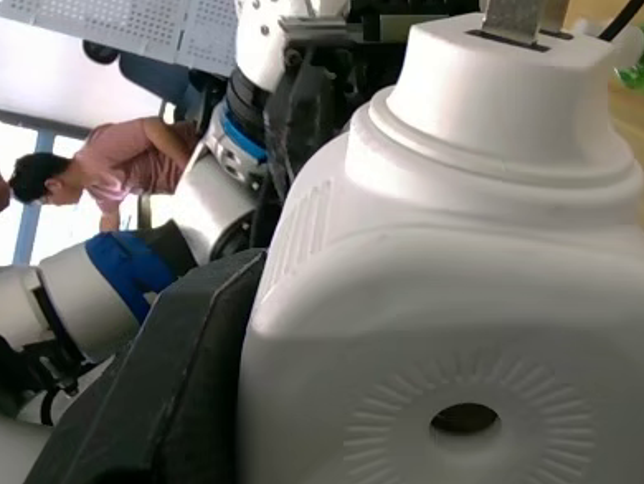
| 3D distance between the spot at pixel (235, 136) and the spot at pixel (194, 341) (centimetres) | 29.1 |
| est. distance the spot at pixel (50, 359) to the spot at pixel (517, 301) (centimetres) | 34.1 |
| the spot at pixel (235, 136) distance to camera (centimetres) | 35.5 |
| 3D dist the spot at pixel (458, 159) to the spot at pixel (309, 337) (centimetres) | 2.5 |
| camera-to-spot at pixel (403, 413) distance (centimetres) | 7.6 |
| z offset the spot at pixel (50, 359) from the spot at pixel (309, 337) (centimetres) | 29.0 |
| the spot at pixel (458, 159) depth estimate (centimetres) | 6.9 |
